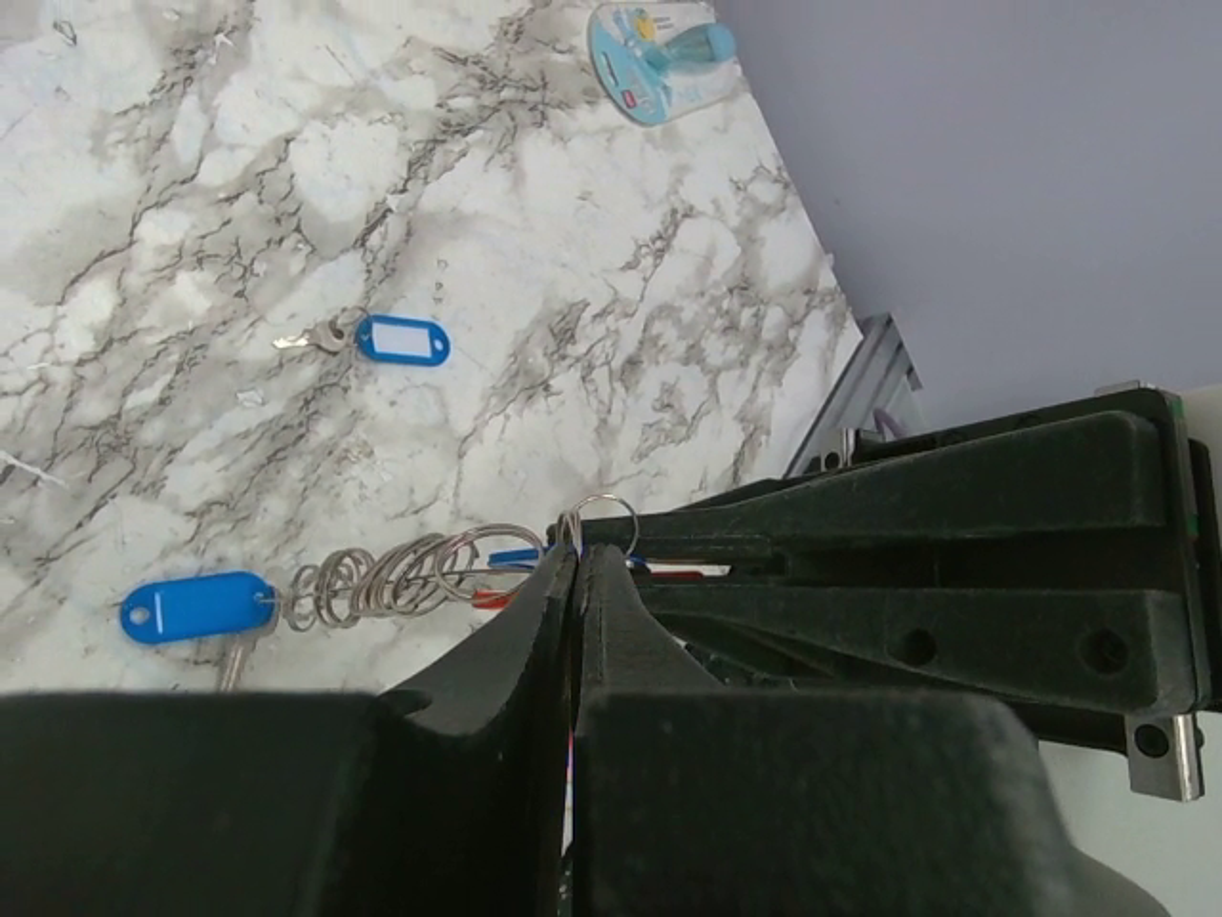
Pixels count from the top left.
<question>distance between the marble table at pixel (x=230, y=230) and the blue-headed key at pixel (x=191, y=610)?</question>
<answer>6.0 inches</answer>
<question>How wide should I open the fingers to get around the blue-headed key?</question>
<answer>0.9 inches</answer>
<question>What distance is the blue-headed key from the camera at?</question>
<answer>10.6 inches</answer>
